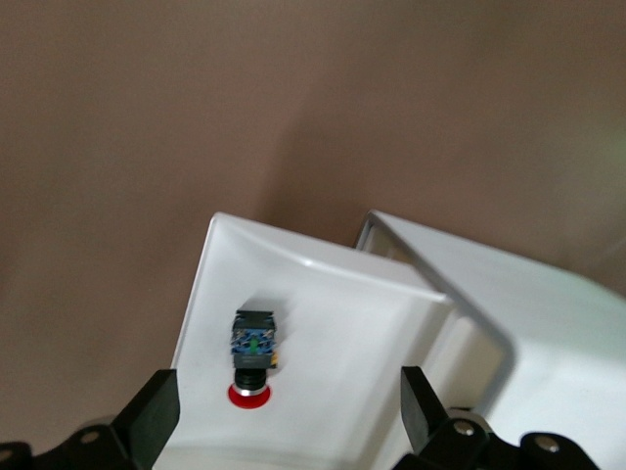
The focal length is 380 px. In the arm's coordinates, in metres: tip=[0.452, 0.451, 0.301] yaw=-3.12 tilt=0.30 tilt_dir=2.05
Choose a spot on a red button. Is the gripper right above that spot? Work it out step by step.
Red button: at (251, 360)
Spot straight below the gripper: (268, 191)
Offset right in the image ≈ -0.024 m
Offset up in the image ≈ -0.101 m
Image right, in the arm's axes = (cos(yaw), sin(yaw)) = (cos(-3.12), sin(-3.12)) = (-1.000, -0.022)
Image up, in the arm's axes = (-sin(yaw), cos(yaw)) = (0.022, -1.000)
Move = offset right × image right + offset up × image up = -0.024 × (-1.000, -0.022) + (-0.101) × (0.022, -1.000) = (0.022, 0.102) m
Goal = tip + move = (0.452, 0.451) + (0.022, 0.102) = (0.474, 0.553) m
Distance to move = √(0.022² + 0.102²) = 0.104 m
Lined up (within 0.02 m)? 0.104 ≥ 0.02, so no
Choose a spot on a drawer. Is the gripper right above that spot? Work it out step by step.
Drawer: at (323, 284)
Spot straight below the gripper: (268, 191)
Offset right in the image ≈ 0.041 m
Offset up in the image ≈ -0.045 m
Image right, in the arm's axes = (cos(yaw), sin(yaw)) = (cos(-3.12), sin(-3.12)) = (-1.000, -0.022)
Image up, in the arm's axes = (-sin(yaw), cos(yaw)) = (0.022, -1.000)
Move = offset right × image right + offset up × image up = 0.041 × (-1.000, -0.022) + (-0.045) × (0.022, -1.000) = (-0.042, 0.044) m
Goal = tip + move = (0.452, 0.451) + (-0.042, 0.044) = (0.410, 0.495) m
Distance to move = √((-0.042)² + 0.044²) = 0.061 m
Lined up (within 0.02 m)? 0.061 ≥ 0.02, so no
